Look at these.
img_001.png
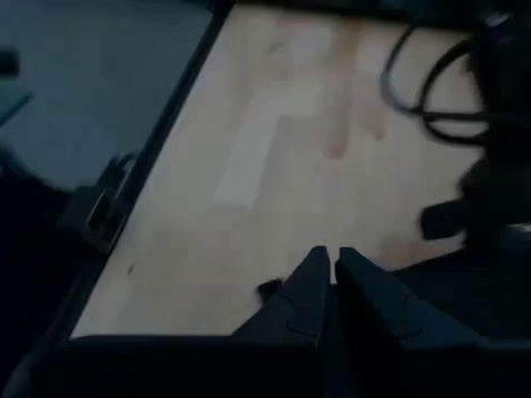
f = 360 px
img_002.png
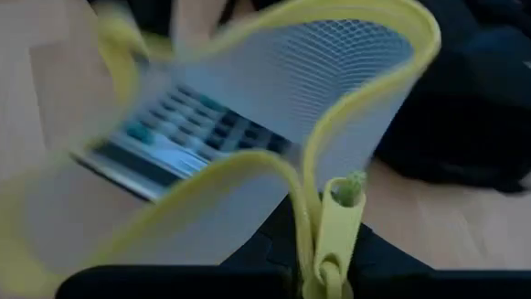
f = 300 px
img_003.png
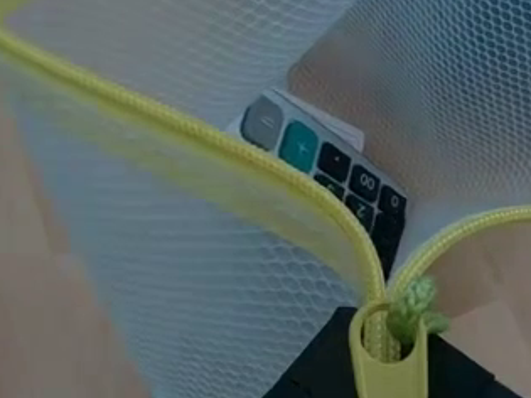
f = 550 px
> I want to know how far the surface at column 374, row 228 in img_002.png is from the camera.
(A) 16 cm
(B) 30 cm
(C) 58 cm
(B) 30 cm
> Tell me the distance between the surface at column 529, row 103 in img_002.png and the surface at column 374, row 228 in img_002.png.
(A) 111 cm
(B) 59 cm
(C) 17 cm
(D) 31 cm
(C) 17 cm
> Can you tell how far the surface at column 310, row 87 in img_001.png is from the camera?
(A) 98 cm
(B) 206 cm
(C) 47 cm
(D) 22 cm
(C) 47 cm
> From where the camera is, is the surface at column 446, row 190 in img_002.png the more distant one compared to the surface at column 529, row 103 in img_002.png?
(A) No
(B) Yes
(B) Yes
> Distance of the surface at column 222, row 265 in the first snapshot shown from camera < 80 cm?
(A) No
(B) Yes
(B) Yes
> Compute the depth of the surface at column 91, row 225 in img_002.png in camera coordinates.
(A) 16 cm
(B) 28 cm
(B) 28 cm
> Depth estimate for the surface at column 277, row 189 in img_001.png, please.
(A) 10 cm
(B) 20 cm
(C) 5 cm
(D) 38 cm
(D) 38 cm
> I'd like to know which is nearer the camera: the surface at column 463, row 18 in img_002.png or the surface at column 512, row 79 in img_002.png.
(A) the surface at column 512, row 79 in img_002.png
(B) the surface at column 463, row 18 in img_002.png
(A) the surface at column 512, row 79 in img_002.png
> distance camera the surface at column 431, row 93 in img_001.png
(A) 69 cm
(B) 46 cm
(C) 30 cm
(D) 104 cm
(B) 46 cm
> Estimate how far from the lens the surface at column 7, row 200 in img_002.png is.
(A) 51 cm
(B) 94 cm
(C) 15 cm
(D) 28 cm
(D) 28 cm
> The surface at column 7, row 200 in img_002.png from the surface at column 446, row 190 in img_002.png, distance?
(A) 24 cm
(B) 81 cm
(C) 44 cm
(C) 44 cm
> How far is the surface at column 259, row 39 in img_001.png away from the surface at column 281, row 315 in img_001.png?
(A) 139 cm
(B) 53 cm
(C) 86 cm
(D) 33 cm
(B) 53 cm
